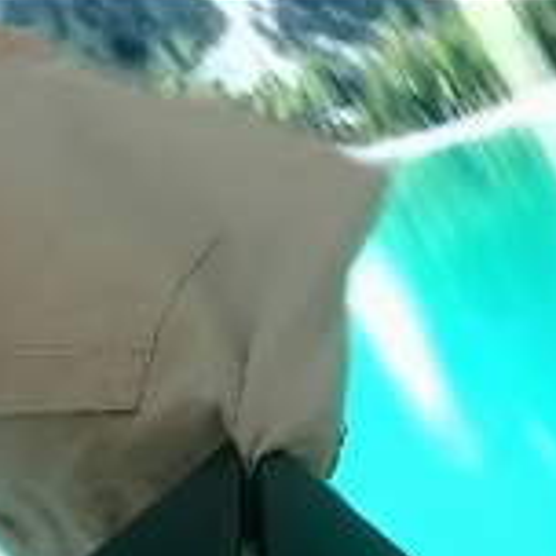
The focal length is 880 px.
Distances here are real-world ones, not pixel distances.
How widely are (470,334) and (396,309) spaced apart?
3.9 centimetres

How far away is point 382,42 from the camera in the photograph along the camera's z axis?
0.505 metres

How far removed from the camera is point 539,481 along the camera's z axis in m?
0.434

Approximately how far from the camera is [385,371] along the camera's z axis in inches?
17.13

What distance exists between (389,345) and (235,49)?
18.2 centimetres

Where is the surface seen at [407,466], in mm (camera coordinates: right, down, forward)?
(62, 90, 421)

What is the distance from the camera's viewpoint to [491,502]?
42.5cm

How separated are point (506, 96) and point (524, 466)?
0.208 m

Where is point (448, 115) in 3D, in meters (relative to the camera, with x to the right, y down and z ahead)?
(0.093, -0.090, 0.496)

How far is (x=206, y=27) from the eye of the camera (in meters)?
0.485

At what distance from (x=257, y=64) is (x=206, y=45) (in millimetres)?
29

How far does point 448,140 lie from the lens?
0.489 m

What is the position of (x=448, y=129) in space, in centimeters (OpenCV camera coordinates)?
(9.3, -8.1, 49.2)

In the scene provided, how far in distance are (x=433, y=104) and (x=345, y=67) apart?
0.052m

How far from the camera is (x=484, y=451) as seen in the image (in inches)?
17.03

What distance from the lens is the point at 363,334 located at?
0.440m

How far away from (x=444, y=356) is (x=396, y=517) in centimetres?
8.5

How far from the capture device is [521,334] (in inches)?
18.04
